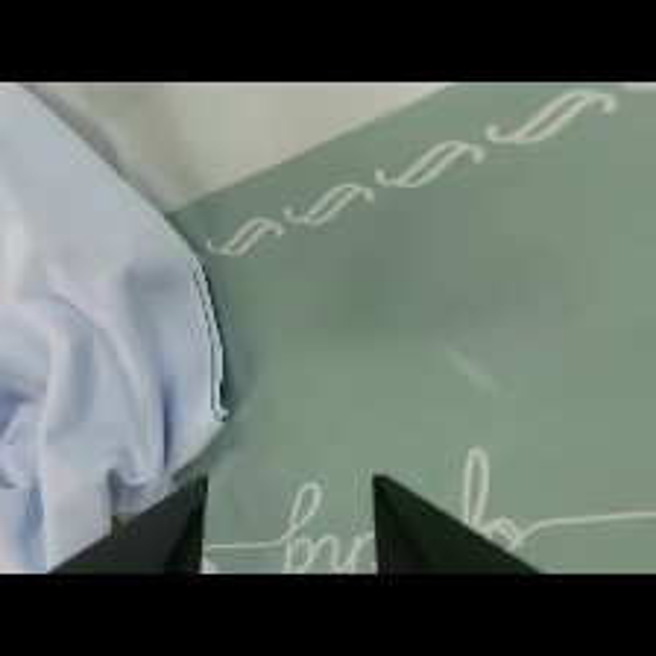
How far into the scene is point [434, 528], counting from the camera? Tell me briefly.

Maybe 15.5 cm.

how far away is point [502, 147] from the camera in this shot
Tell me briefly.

The depth is 19.0 cm.

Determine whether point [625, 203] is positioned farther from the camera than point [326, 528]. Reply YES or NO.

NO

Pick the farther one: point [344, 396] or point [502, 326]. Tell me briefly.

Point [344, 396] is farther.

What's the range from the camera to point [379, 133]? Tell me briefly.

20.8 cm, roughly.

